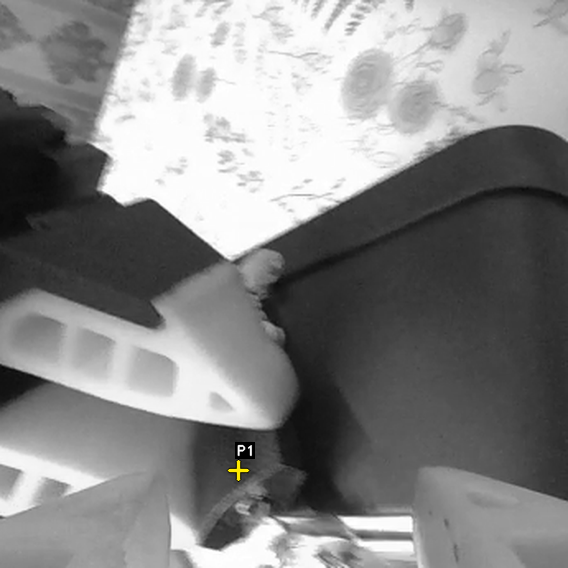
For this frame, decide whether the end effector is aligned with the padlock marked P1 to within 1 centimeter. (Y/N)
N
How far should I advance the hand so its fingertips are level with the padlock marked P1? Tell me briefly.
Roughly 3.7 centimeters.
